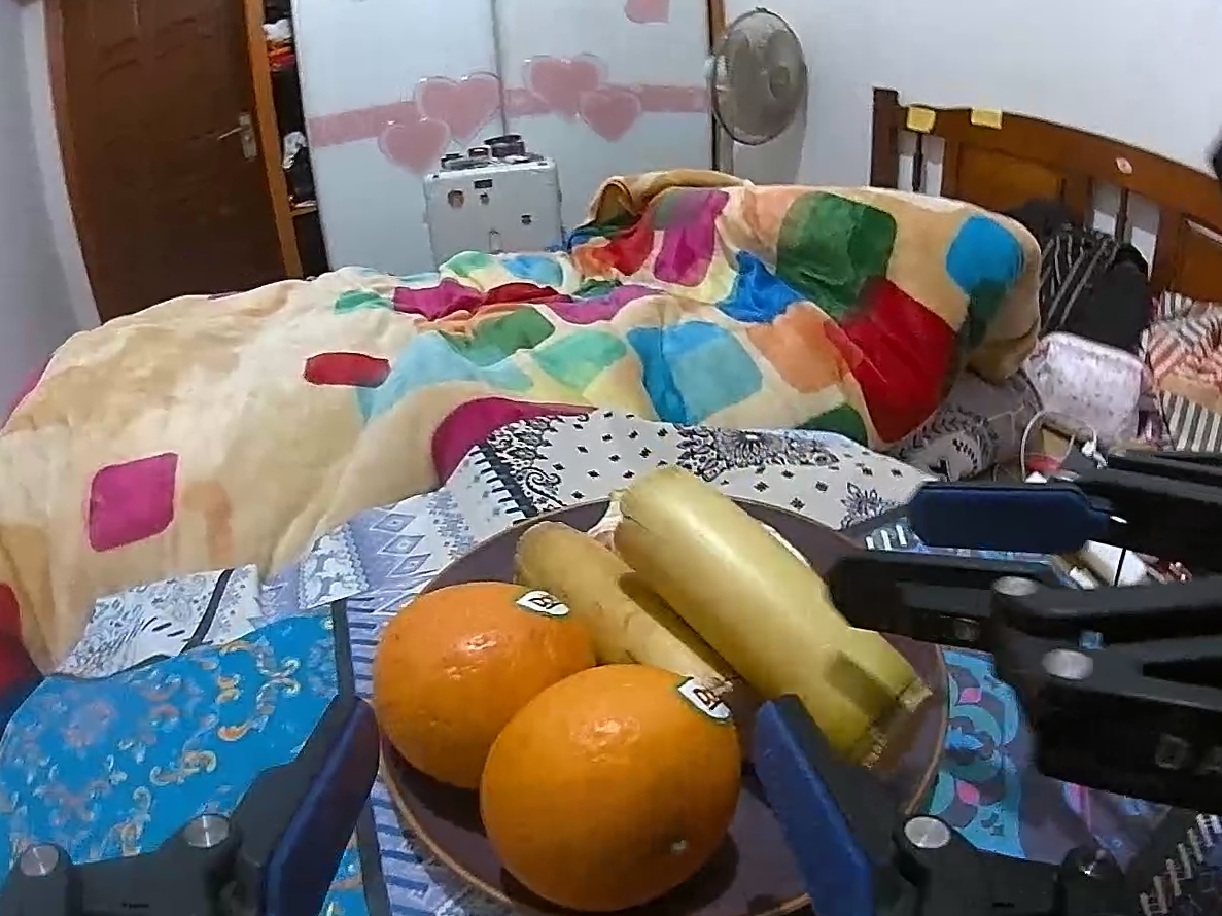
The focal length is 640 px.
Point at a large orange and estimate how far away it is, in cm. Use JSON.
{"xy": [465, 655], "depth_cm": 16.3}
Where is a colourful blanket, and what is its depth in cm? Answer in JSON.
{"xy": [185, 435], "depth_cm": 47.1}
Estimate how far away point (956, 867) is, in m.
0.06
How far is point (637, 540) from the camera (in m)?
0.19
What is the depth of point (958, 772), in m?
0.17
